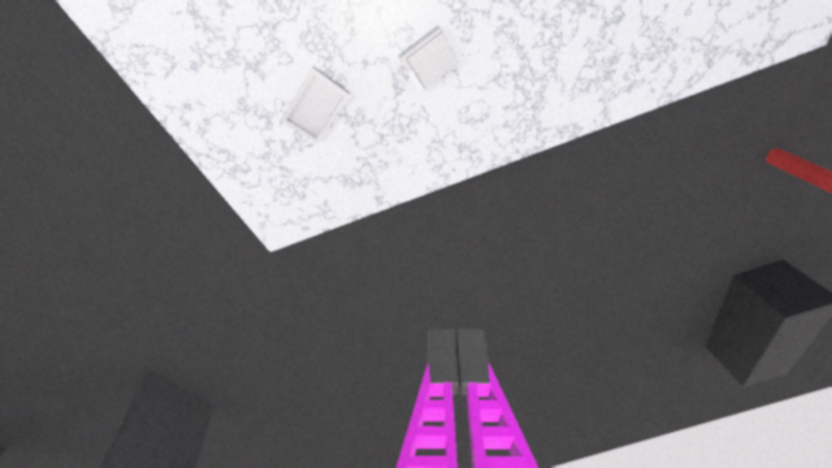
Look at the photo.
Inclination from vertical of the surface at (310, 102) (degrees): 90°
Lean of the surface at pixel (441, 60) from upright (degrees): 90°
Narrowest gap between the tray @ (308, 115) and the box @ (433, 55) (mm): 69mm
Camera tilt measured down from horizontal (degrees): 51°
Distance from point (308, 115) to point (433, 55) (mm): 163mm
